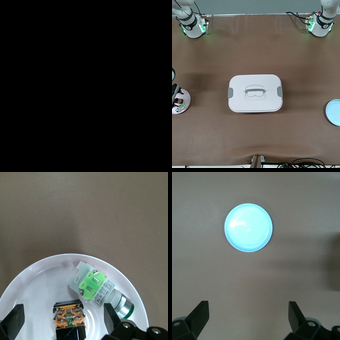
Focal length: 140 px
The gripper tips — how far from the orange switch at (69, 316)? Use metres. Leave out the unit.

0.016

